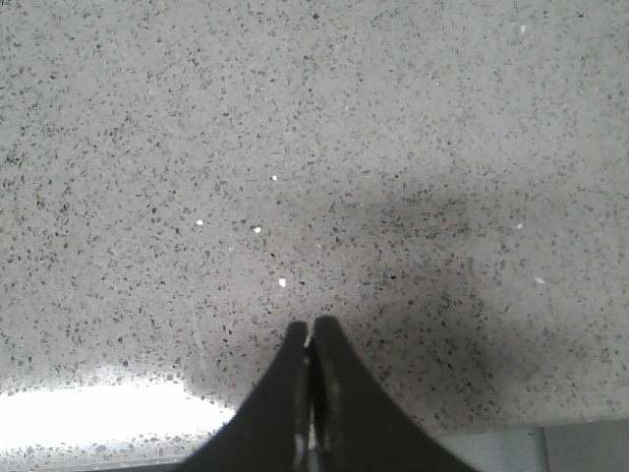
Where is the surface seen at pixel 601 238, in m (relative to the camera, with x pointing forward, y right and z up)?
(0.247, 0.147, -0.007)

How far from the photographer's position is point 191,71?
0.25 m

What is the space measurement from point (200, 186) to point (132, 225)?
3.7cm

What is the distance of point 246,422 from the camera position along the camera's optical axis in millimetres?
73

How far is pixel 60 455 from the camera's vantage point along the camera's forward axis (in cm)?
21.2

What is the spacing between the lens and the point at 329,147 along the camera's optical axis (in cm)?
24.7

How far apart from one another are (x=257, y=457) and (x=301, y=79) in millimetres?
218

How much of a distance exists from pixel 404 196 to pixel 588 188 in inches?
3.78

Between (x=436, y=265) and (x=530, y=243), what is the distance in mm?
49

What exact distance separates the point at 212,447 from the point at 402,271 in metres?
0.18

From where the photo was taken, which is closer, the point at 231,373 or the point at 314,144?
the point at 231,373

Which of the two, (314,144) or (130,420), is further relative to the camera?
(314,144)

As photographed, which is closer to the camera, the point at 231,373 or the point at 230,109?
the point at 231,373

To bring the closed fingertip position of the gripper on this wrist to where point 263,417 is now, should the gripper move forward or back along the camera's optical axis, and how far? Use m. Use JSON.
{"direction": "back", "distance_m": 0.042}

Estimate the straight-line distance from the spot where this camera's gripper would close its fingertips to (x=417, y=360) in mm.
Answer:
127

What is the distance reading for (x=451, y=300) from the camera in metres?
0.24

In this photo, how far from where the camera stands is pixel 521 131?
256 mm

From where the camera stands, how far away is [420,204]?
245 millimetres

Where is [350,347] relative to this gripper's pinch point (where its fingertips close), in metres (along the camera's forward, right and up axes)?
(-0.021, 0.005, 0.008)

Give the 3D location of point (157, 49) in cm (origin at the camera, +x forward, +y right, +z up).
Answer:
(25.1, -7.9, 9.0)

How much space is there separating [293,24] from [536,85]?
0.13 metres

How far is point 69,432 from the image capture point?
0.21m

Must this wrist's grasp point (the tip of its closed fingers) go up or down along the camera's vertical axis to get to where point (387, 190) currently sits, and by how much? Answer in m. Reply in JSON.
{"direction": "up", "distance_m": 0.049}

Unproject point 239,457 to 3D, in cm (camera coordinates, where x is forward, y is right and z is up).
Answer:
(6.4, -0.9, -3.0)

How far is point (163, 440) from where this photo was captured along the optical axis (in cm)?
21.6
